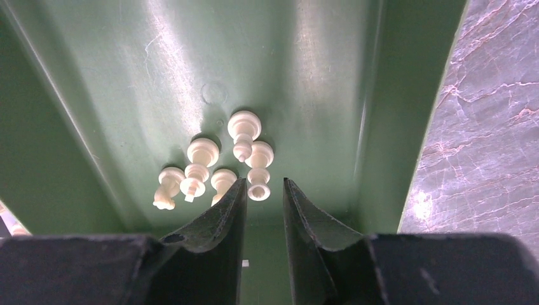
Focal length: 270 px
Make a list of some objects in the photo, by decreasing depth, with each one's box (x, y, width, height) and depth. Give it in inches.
- white chess piece: [153, 167, 33, 43]; 6.9 in
- white chess piece: [245, 141, 29, 60]; 6.6 in
- white chess piece: [180, 138, 39, 64]; 6.5 in
- white chess piece: [228, 111, 34, 51]; 6.1 in

